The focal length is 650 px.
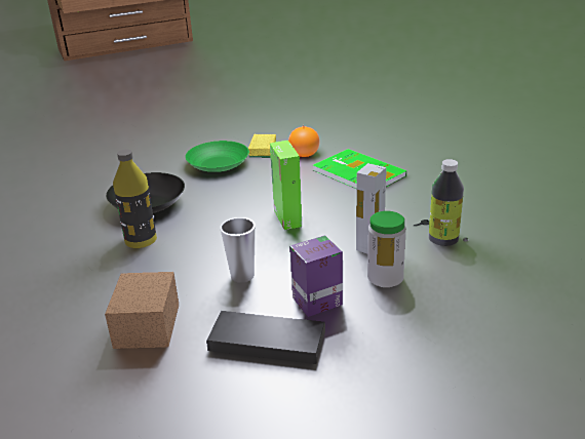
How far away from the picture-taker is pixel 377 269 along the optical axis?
3.996 ft

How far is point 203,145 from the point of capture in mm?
1781

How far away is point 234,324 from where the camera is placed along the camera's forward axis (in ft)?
3.696

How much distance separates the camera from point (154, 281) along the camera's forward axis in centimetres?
115.6

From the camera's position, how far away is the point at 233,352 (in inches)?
43.09

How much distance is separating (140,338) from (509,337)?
2.051ft

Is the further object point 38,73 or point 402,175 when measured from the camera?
point 38,73

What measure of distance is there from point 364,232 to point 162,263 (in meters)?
0.419

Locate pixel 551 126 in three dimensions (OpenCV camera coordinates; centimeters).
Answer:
(73.9, -26.5, 186.3)

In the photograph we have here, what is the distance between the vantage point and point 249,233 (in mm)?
1216

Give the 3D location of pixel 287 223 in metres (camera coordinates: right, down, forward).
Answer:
(-0.010, 0.008, 1.429)

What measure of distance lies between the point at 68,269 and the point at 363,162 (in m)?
0.769

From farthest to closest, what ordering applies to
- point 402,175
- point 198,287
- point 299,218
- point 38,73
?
point 38,73, point 402,175, point 299,218, point 198,287

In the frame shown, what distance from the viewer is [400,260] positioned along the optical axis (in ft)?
3.973

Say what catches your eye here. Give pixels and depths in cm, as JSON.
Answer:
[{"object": "box", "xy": [267, 336], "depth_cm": 109.5}, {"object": "book", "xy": [350, 164], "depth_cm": 167.0}, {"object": "bowl", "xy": [217, 155], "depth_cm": 177.8}]

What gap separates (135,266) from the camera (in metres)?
1.338

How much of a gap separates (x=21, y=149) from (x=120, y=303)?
0.989 m
